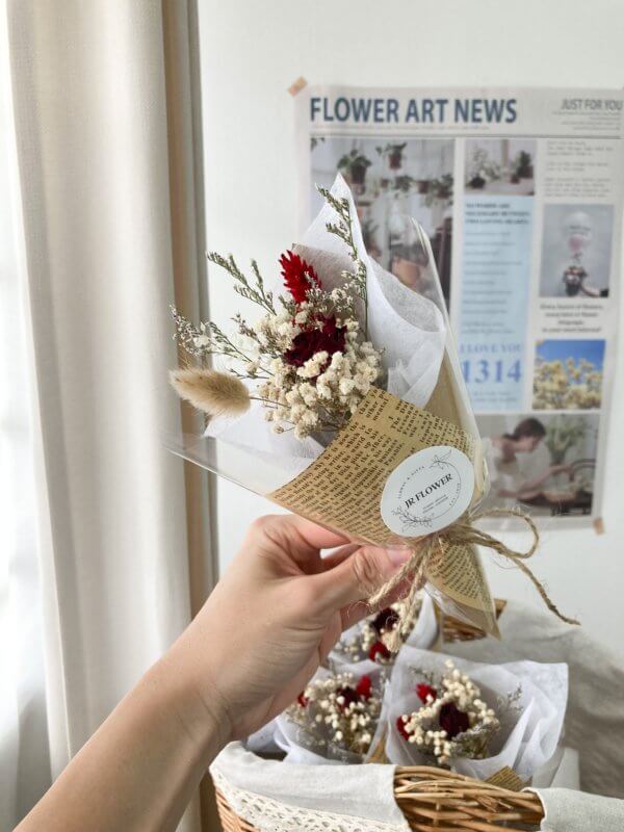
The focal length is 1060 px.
### Is the mini dried flower bouquet at 288,345 small enough across to fit a 20 cm opening? True or false?
True

### the white tissue paper at 386,329 how wide
Measure in centimetres. Just the number.
12.7

### Width of the jute twine bow please. Measure in centimetres. Just the number.
8.4

### What's the distance from my viewpoint to the white tissue paper at 386,329, in centimetres? Just the number.
52.2

### Tell me the distance from the camera to the kraft paper wrapping at 366,477. Measure in centimetres. Just the number.
51.8

